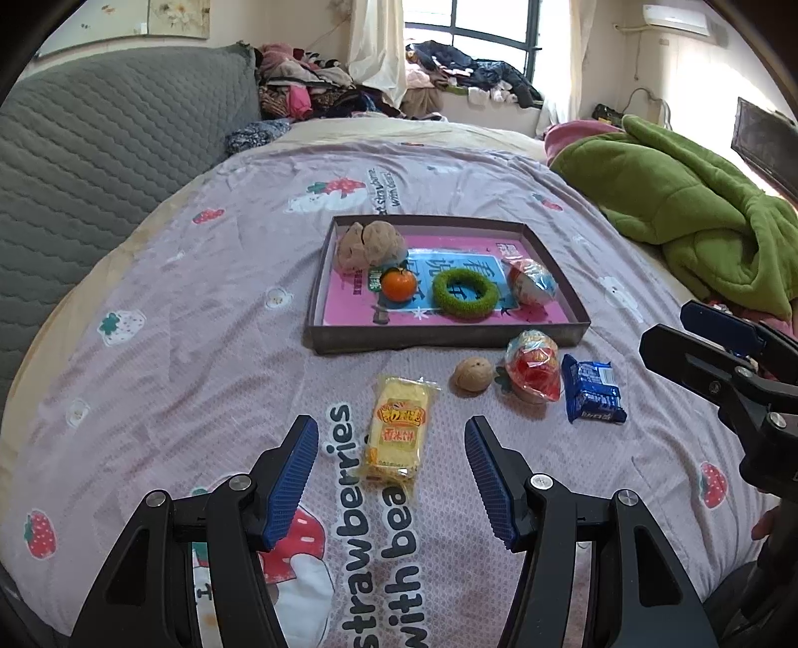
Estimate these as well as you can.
(1) If you trim the photo inward from its left edge, which gets cut off first, the yellow snack pack at pixel column 400, row 419 or the blue biscuit pack at pixel column 591, row 390? Answer in JSON.
Solution: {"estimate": "the yellow snack pack"}
(2) Would a person facing the camera see the yellow snack pack at pixel column 400, row 419 to the left of the blue biscuit pack at pixel column 591, row 390? Answer in JSON.
Solution: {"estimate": "no"}
